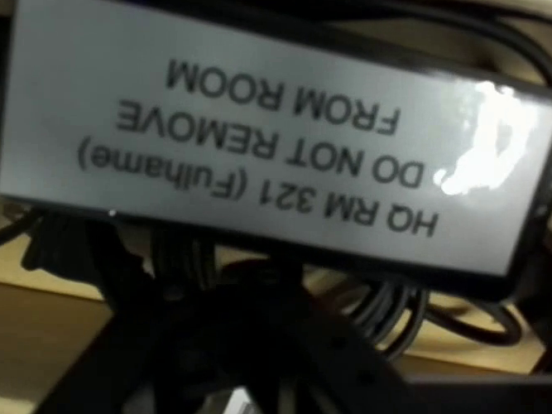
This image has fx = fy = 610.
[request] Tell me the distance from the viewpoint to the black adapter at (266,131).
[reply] Around 0.110 m.
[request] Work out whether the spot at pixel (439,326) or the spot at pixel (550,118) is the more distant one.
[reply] The spot at pixel (439,326).
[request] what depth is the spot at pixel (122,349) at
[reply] Around 0.102 m.
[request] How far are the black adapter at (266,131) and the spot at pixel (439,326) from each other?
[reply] Around 0.105 m.
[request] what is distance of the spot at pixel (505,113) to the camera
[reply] Around 0.111 m.
